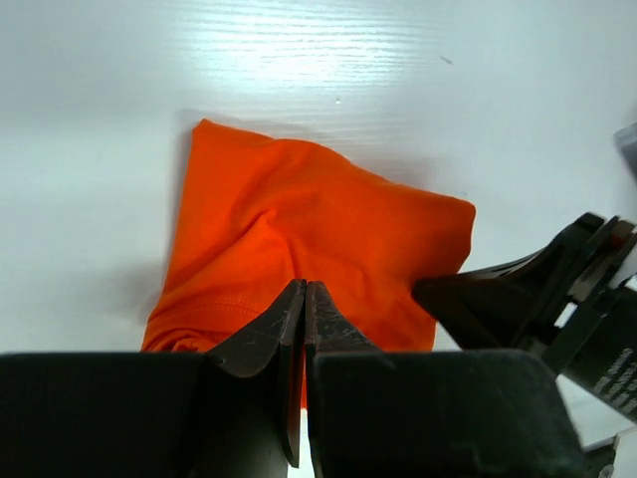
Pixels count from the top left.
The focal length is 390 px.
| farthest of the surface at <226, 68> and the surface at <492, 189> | The surface at <492, 189> |
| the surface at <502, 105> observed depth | 32 centimeters |
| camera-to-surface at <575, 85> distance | 35 centimeters |
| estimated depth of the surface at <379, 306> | 28 centimeters |
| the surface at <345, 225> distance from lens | 26 centimeters |
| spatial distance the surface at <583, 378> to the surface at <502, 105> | 23 centimeters |
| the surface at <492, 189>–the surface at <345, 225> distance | 16 centimeters |
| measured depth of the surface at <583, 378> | 19 centimeters |
